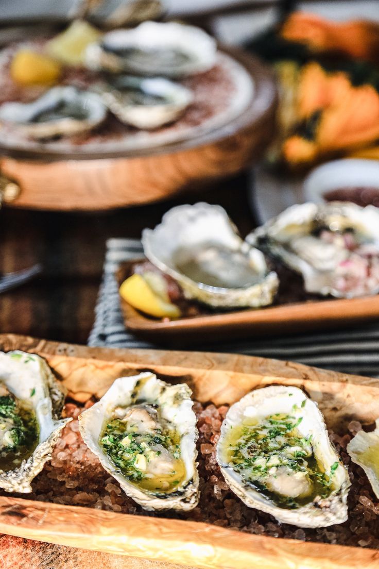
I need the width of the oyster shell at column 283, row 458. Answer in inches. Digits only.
2.3
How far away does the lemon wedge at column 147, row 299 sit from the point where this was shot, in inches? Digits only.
19.0
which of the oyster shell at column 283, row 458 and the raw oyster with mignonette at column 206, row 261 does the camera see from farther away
raw oyster with mignonette
